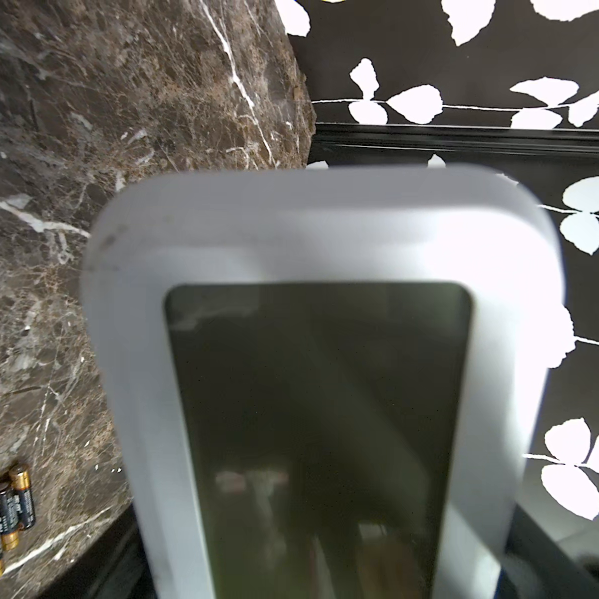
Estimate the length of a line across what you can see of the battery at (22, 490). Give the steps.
Actual size ≈ 4.5 cm
Edge pixels: (17, 464), (31, 527)
Size in pixels = √((31 - 17)² + (527 - 464)²) = 65 px
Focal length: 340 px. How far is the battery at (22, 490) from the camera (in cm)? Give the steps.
Distance = focal length × actual size / size in pixels = 340 × 4.5 / 65 = 23.5 cm
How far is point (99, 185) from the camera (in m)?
0.252
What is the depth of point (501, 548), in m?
0.062
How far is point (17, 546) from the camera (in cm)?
23.3
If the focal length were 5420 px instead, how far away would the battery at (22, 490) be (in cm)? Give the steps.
Distance = focal length × actual size / size in pixels = 5420 × 4.5 / 65 = 375.2 cm
